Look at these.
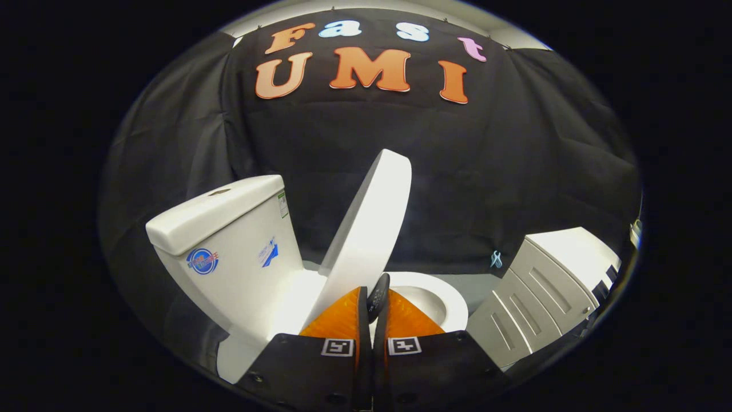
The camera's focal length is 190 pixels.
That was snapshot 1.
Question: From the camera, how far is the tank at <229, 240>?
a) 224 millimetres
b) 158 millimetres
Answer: a

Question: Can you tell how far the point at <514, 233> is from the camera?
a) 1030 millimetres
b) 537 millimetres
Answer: a

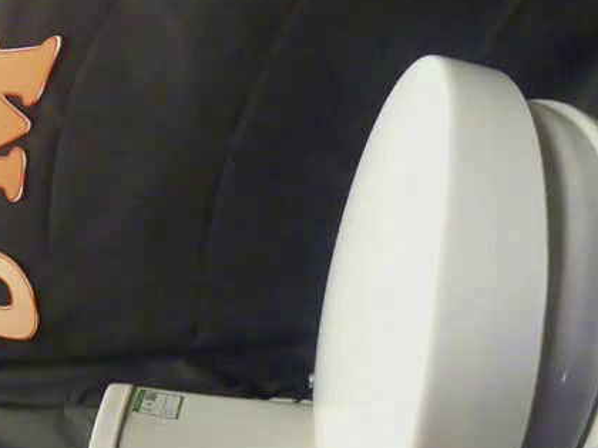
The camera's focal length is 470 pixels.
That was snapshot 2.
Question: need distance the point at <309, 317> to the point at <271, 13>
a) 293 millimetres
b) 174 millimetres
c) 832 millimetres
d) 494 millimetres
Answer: c

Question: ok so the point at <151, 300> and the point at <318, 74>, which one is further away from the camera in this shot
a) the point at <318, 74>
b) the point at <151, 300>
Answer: b

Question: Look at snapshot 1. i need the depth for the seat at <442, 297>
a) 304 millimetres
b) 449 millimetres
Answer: b

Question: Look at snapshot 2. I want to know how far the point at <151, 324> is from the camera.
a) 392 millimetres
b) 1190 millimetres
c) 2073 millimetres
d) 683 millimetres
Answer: b

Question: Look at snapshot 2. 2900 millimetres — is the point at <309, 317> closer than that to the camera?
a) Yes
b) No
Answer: a

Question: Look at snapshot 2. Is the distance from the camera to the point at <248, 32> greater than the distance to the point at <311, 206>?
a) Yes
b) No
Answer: b

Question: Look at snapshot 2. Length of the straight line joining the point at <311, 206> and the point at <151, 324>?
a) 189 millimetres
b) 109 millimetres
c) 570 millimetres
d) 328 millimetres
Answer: c

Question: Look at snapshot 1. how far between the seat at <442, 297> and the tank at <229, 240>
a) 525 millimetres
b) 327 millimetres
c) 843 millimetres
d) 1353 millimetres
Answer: a

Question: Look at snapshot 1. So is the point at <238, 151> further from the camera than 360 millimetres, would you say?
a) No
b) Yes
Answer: b

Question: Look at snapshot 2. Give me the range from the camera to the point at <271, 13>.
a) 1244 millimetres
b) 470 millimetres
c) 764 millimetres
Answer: c

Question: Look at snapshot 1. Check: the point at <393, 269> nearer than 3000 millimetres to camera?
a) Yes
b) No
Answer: a

